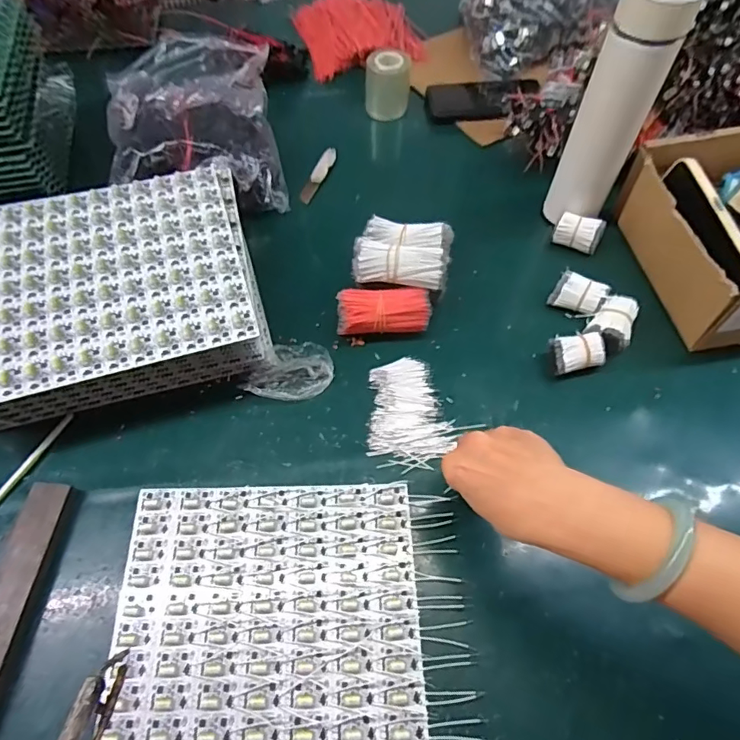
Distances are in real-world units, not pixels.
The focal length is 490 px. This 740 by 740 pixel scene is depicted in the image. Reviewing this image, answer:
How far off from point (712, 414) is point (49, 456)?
2.120 ft

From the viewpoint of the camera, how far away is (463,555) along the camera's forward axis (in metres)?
0.406

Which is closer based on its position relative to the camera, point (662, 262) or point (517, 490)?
point (517, 490)

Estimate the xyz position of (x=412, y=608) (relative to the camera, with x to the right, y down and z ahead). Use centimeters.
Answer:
(3.4, 19.6, 38.0)

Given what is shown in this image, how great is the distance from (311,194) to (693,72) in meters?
0.443

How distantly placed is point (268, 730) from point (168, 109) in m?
0.662

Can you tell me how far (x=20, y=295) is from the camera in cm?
46.3

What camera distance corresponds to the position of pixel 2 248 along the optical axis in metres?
0.493

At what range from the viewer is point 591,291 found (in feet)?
1.817

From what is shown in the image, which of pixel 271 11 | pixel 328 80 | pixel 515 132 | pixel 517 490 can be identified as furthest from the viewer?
pixel 271 11

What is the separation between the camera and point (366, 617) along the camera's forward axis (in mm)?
373

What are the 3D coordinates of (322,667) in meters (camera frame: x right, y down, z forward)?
(-0.037, 0.231, 0.350)

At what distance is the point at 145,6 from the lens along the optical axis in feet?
2.795

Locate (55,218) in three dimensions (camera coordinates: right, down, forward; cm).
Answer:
(-32.7, -15.3, 51.9)

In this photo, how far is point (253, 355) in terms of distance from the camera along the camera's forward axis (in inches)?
19.67

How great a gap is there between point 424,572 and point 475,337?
263 mm

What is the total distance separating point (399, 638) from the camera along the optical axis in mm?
365

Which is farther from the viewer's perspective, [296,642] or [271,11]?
[271,11]

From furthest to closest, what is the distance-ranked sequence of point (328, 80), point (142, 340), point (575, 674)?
point (328, 80) > point (142, 340) > point (575, 674)

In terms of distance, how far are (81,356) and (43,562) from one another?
0.181 meters

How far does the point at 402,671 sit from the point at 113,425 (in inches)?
13.97

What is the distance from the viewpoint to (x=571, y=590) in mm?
393

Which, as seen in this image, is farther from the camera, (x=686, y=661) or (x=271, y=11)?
(x=271, y=11)
